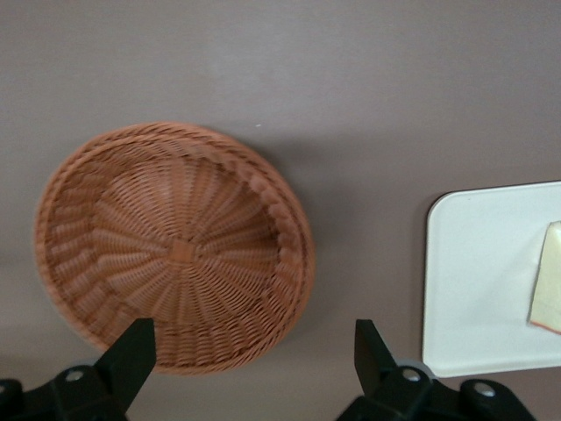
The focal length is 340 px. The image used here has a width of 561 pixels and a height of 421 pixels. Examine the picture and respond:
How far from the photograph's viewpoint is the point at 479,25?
34.5 cm

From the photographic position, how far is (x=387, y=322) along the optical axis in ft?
1.477

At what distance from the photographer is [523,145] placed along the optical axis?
38.3cm

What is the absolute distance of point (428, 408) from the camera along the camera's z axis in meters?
0.096

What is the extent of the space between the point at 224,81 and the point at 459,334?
0.438 meters

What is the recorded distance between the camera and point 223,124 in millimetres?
368

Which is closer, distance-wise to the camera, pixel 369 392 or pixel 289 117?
pixel 369 392

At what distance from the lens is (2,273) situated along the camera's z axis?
418mm

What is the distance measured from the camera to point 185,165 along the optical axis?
14.50 inches

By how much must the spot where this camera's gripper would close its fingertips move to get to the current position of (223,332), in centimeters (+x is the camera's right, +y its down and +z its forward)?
(-6.3, 9.5, 26.1)

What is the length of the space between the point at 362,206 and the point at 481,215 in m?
0.146

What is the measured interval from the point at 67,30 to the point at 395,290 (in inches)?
18.43

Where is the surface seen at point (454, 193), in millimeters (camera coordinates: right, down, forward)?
(201, -25, 396)

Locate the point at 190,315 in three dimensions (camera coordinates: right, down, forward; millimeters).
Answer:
(-117, 126, 428)

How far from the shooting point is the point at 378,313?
446 millimetres

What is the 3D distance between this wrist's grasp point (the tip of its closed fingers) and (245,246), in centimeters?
24.0

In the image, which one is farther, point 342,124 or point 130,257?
point 130,257

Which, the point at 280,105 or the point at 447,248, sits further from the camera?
the point at 447,248

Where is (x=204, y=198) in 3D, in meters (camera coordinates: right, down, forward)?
(-0.088, -0.018, 0.381)

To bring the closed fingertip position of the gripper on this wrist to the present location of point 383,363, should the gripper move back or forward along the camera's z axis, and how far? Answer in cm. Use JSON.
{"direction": "back", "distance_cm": 5.0}

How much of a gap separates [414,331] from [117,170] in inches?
16.49

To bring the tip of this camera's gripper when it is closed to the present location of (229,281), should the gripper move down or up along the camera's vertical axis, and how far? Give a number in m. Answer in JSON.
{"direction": "down", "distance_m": 0.028}

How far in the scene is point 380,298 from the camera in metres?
0.439

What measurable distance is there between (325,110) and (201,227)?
0.191m

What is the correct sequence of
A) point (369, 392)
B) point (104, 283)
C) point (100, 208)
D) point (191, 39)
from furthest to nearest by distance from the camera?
1. point (104, 283)
2. point (100, 208)
3. point (191, 39)
4. point (369, 392)

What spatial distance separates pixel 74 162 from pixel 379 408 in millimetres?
343

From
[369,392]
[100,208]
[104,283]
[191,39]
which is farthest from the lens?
[104,283]
